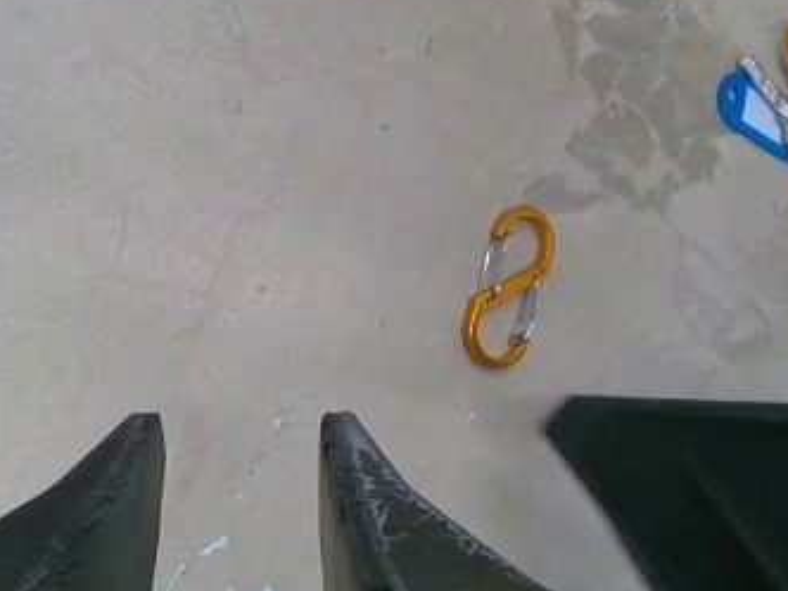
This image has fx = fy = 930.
Forward distance along the approach axis, fingertips to the orange carabiner seen at [494, 293]? -> 10.5 cm
The gripper must shift which way to line up with the orange carabiner seen at [494, 293], left or right? -> Right
